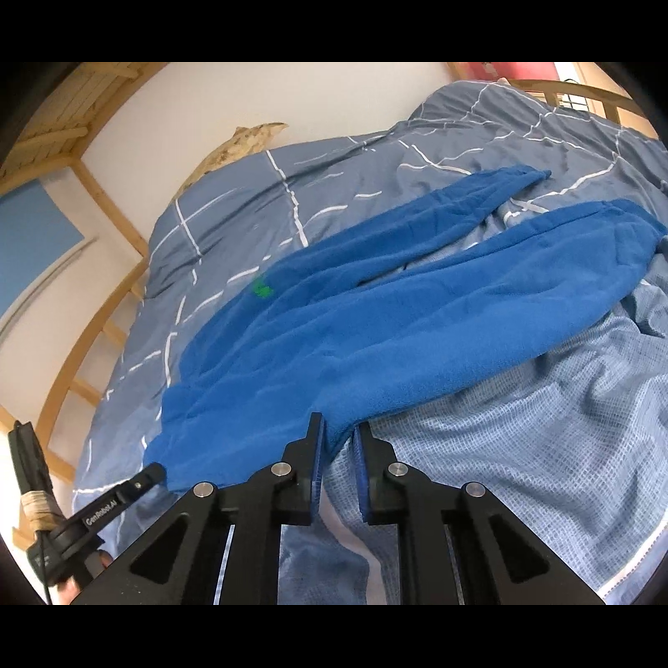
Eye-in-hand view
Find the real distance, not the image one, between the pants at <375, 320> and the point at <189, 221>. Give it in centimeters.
roughly 74.7 centimetres
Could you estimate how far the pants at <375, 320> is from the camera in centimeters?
Roughly 19.7 centimetres from the viewpoint.
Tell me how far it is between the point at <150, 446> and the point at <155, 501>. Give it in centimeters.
It's about 6.4 centimetres.
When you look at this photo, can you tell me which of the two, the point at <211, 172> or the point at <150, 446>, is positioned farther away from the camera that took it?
The farther one is the point at <211, 172>.
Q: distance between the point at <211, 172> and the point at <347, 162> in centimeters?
Approximately 43.9 centimetres.
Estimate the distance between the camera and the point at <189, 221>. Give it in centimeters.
Estimated at 62.6 centimetres.
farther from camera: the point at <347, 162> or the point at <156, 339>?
The point at <347, 162> sits farther back.
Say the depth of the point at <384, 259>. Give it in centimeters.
It's roughly 24.9 centimetres from the lens.
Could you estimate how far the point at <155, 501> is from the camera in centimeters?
18.1 centimetres from the camera.
